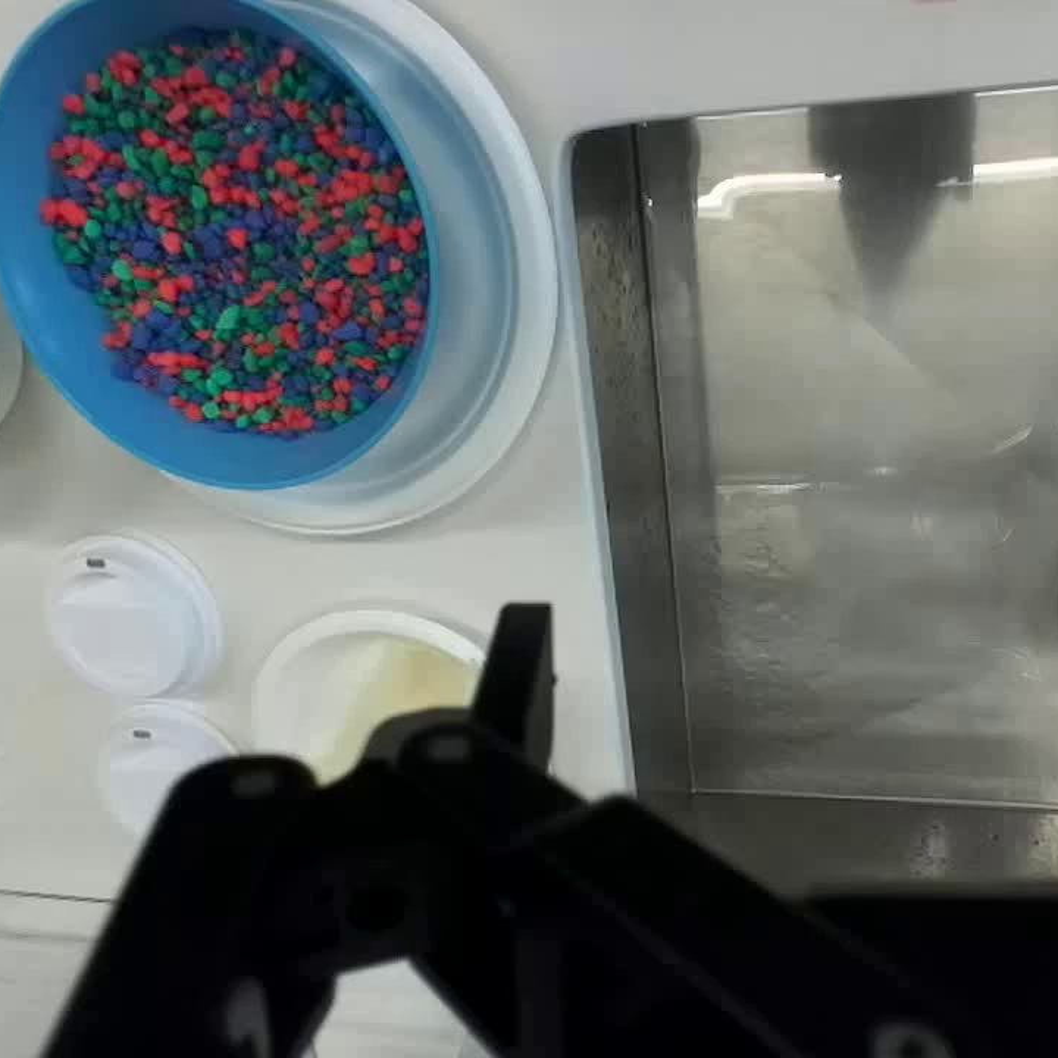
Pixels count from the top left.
gripper opening for the lid at (134, 622) ... 8.7 cm
